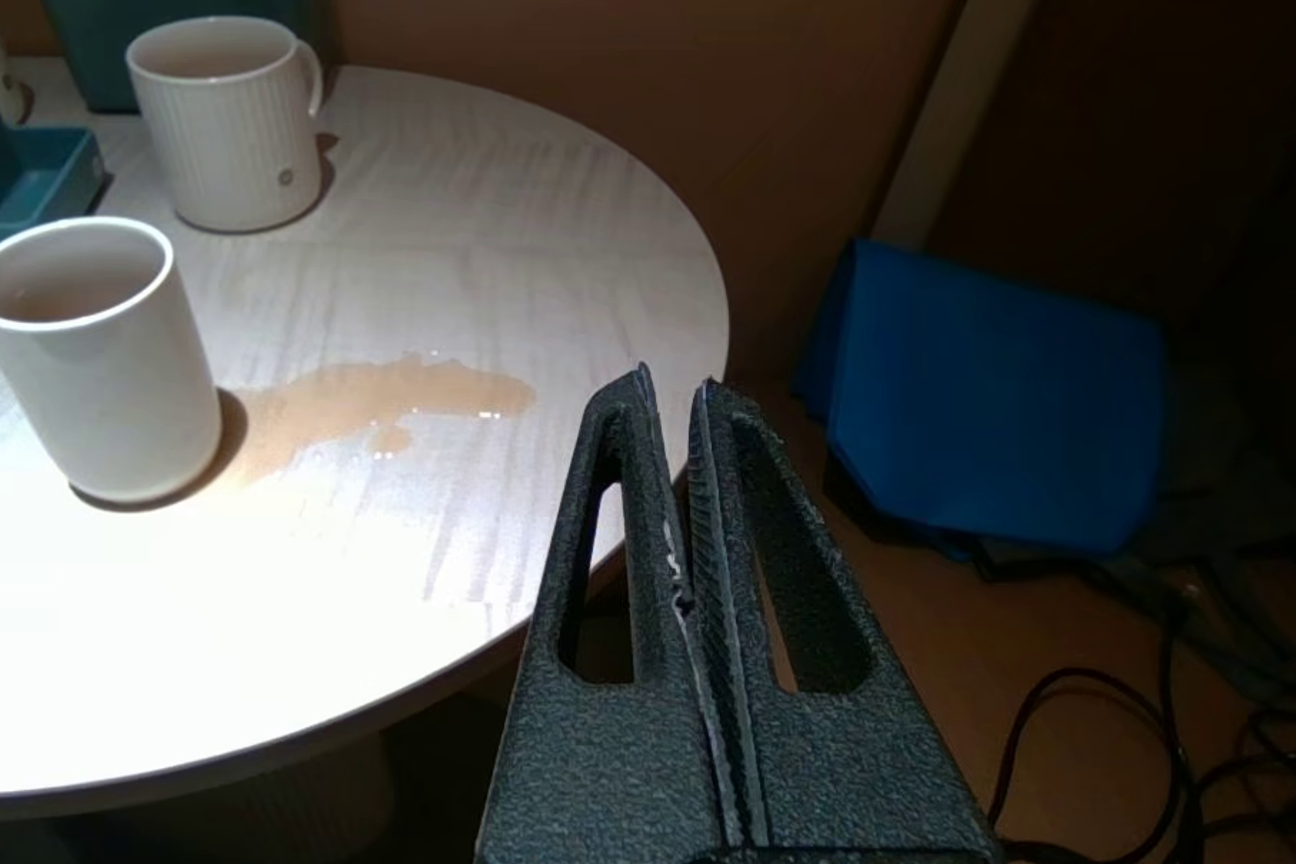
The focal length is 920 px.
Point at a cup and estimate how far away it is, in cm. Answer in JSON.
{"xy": [96, 324], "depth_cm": 32.7}
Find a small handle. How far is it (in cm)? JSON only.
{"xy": [312, 60], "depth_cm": 55.4}
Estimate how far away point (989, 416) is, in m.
0.776
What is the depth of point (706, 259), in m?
0.549
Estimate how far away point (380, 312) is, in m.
0.503
